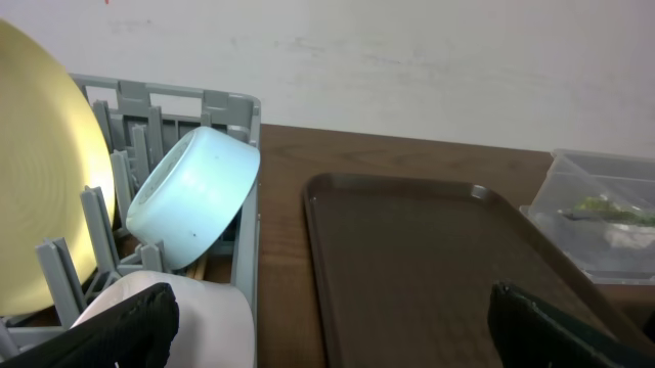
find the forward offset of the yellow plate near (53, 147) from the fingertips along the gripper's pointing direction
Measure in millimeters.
It's 170 millimeters.
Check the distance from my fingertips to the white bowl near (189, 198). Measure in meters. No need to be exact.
Something like 0.16 meters.
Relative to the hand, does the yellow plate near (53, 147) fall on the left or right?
Left, as far as I can tell.
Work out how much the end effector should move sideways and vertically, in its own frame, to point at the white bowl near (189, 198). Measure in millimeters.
It's 93 millimeters left and 34 millimeters down.
